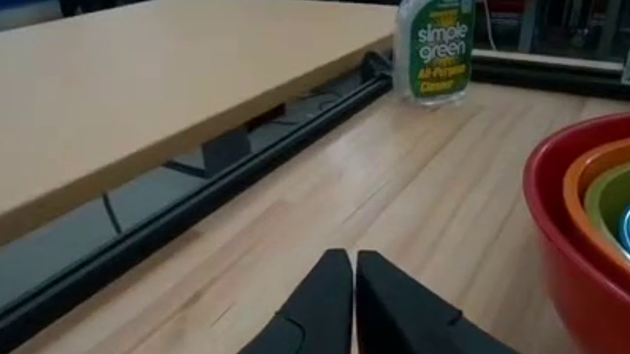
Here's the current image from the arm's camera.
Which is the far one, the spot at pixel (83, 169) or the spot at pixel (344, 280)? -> The spot at pixel (83, 169)
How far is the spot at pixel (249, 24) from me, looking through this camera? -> ~0.967 m
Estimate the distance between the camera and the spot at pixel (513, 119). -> ~0.611 m
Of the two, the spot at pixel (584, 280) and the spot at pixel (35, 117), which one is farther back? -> The spot at pixel (35, 117)
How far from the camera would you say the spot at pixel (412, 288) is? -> ~0.085 m
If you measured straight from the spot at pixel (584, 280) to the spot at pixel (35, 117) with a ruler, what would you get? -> ~0.571 m
